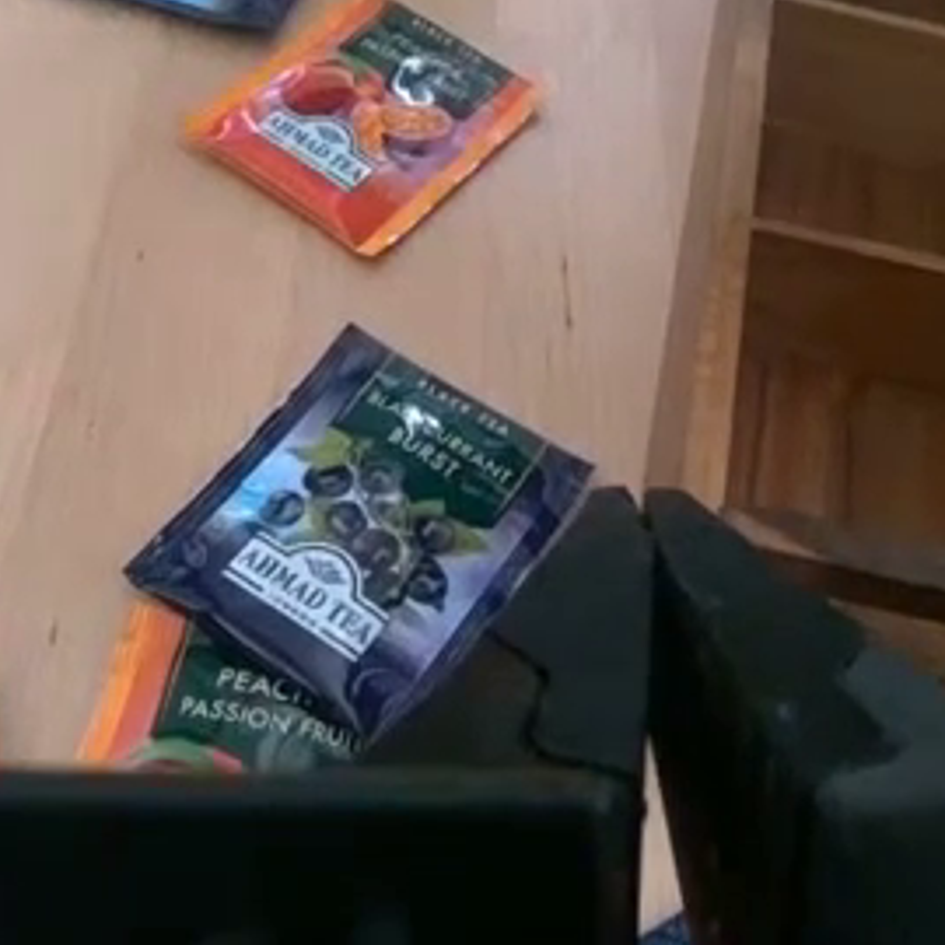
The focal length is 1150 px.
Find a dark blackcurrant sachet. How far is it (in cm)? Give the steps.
Location: (355, 544)
Edge pixels: (258, 659), (464, 398)
Span in pixels = √((464 - 258)² + (659 - 398)²) = 333 px
Actual span ≈ 7.2 cm
Depth = focal length × actual span / span in pixels = 1150 × 7.2 / 333 = 24.9 cm
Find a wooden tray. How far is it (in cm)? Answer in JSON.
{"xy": [883, 411], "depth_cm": 26.1}
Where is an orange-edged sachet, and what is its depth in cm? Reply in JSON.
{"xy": [376, 113], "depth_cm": 30.1}
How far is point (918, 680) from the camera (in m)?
0.07
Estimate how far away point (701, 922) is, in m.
0.08
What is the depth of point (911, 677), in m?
0.07
